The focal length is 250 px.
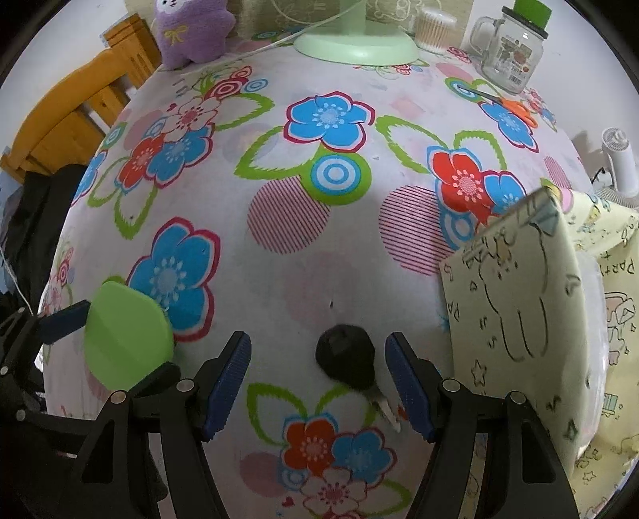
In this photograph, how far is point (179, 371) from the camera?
4.37 inches

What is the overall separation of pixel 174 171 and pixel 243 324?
14.7cm

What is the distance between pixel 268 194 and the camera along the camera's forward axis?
0.16 metres

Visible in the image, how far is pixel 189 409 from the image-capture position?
0.206 feet

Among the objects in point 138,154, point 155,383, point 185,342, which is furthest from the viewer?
point 138,154

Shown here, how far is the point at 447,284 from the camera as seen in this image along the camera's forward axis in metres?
0.13

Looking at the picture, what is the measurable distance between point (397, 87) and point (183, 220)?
0.24m

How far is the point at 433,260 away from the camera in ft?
0.47

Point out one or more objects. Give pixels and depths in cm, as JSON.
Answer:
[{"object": "yellow patterned box", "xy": [515, 315], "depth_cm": 6.7}, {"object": "floral worktop", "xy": [279, 239], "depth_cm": 15.1}, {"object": "black-headed key", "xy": [352, 365], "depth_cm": 12.6}]

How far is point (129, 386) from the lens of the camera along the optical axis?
0.10 m

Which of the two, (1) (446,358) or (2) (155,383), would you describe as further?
(1) (446,358)

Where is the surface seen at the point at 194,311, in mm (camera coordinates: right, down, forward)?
(-78, 24, 141)

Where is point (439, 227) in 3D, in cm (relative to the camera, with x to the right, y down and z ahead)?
(8.1, -3.0, 14.8)

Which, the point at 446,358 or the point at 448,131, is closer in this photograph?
the point at 446,358

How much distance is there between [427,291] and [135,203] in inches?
9.53

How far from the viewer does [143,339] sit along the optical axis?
11.2 centimetres

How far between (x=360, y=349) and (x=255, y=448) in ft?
0.29

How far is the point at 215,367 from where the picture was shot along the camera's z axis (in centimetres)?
8.4
